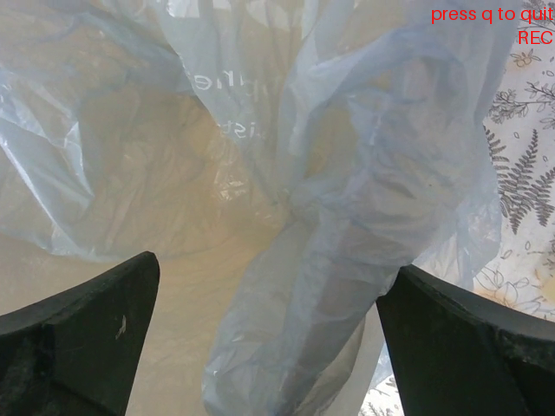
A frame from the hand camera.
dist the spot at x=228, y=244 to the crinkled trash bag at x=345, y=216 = 21.0 centimetres
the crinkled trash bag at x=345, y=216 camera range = 9.9 centimetres
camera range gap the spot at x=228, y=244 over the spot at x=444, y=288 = 19.8 centimetres
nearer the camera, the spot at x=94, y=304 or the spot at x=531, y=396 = the spot at x=531, y=396
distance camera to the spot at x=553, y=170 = 27.9 centimetres
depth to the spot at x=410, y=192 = 10.3 centimetres
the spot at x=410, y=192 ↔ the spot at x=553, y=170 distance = 24.2 centimetres
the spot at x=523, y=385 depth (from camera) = 6.2 centimetres
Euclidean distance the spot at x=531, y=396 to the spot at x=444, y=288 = 4.2 centimetres
